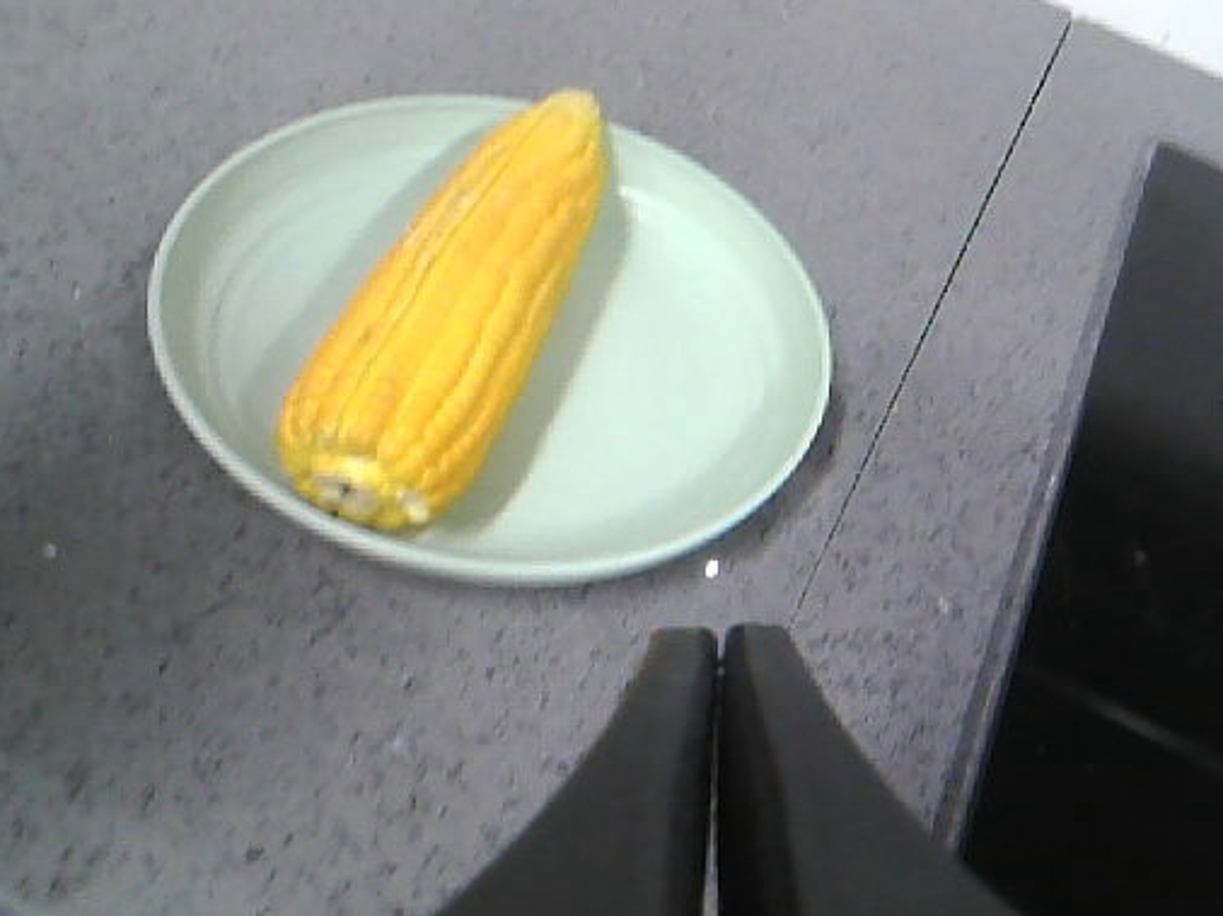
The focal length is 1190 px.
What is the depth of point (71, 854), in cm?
24.3
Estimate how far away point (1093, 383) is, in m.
0.421
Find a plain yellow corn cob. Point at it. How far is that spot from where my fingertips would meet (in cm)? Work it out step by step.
Where the fingertips would meet: at (724, 718), depth: about 12.0 cm
Plain yellow corn cob: at (395, 412), depth: about 29.5 cm
Ahead = object depth - fingertip depth = 29.5 - 12.0 = 17.5 cm
Right of the fingertips: about -8.1 cm
Down from the fingertips: about -3.2 cm
Total distance = sqrt(ahead^2 + right^2 + down^2) = sqrt(17.5^2 + (-8.1)^2 + (-3.2)^2) = 19.5 cm
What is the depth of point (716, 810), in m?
0.100
